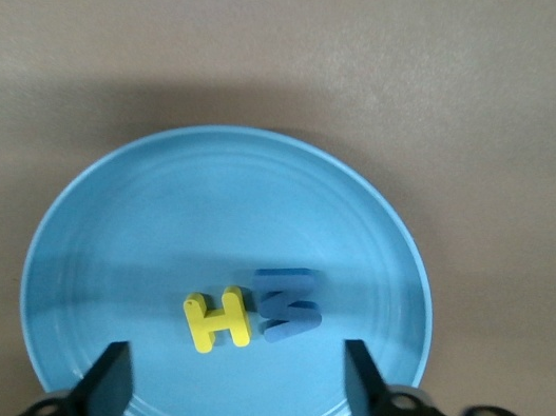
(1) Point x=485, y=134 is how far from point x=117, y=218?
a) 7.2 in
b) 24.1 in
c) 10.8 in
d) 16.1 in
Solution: a) 7.2 in
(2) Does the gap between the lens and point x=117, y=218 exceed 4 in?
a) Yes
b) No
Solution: a) Yes
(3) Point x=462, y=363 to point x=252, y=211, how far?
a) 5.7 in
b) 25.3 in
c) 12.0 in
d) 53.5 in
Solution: a) 5.7 in
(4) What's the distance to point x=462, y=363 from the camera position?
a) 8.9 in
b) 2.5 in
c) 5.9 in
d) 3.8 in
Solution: a) 8.9 in
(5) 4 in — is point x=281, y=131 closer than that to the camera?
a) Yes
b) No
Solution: b) No
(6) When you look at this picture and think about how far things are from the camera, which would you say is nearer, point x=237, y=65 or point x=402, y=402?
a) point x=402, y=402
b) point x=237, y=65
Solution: a) point x=402, y=402
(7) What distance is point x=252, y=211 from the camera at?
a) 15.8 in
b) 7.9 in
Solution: b) 7.9 in
